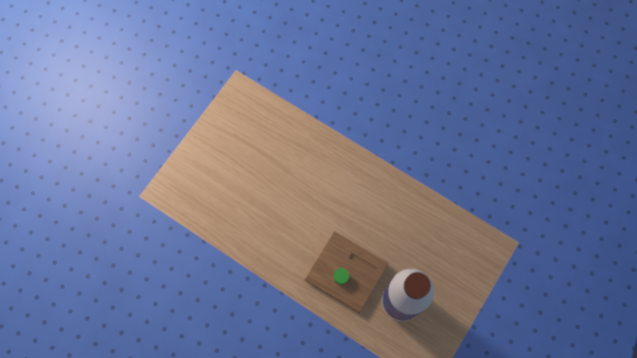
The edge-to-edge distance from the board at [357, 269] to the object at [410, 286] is 0.6 inches.
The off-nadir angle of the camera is 17°.
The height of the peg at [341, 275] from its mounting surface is 0.6 inches.
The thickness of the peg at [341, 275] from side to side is 0.8 inches.
